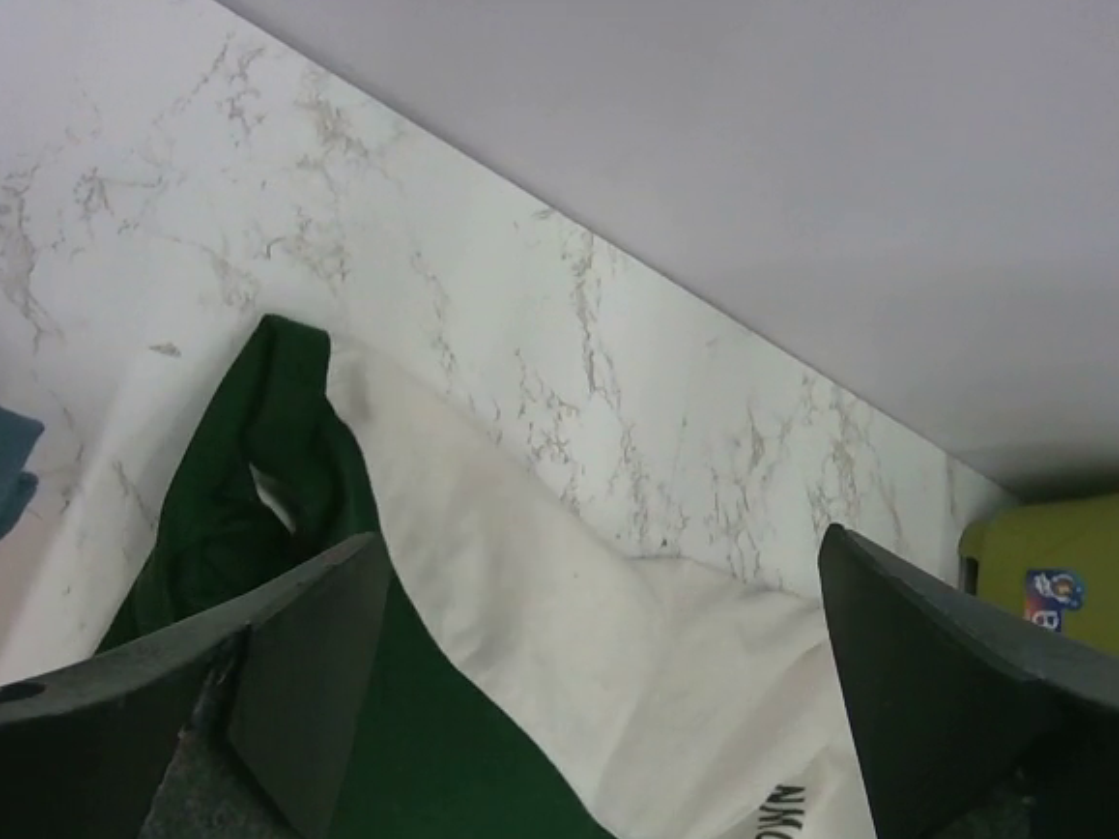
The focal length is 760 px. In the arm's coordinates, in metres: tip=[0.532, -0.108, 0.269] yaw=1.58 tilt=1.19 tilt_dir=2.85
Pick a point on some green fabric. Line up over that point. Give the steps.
Green fabric: pixel (457, 822)
Spot straight below the gripper: (281, 593)
Error right in the picture: about 0.083 m
Error up in the picture: about -0.106 m
Picture right, in the arm's axes = (cos(yaw), sin(yaw)) = (cos(1.58), sin(1.58)) = (-0.009, 1.000)
Picture up, in the arm's axes = (-sin(yaw), cos(yaw)) = (-1.000, -0.009)
Move = error right * picture right + error up * picture up = 0.083 * (-0.009, 1.000) + (-0.106) * (-1.000, -0.009) = (0.105, 0.084) m
New position = tip + move = (0.532, -0.108) + (0.105, 0.084) = (0.637, -0.024) m
Distance to move = sqrt(0.105^2 + 0.084^2) = 0.134 m
Lined up already (within 0.02 m)? 0.134 >= 0.02, so no
